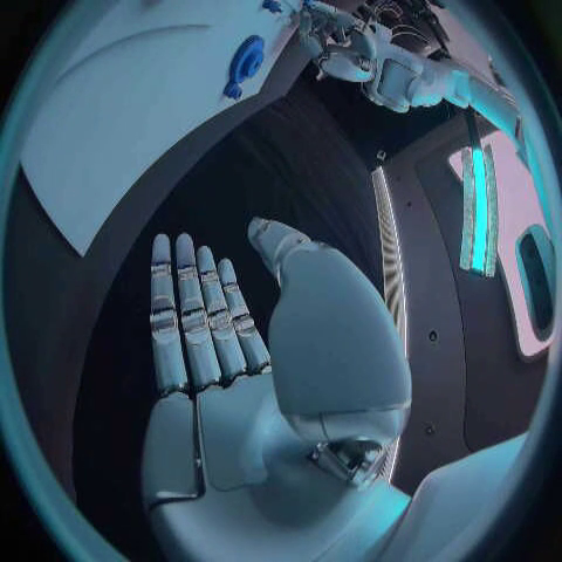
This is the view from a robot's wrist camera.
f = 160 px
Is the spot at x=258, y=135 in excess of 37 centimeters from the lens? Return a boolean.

true

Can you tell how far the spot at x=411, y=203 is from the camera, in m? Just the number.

1.426

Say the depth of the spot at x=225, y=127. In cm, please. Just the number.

26.9

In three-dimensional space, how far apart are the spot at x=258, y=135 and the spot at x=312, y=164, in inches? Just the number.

19.1

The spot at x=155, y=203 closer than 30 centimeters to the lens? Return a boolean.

true

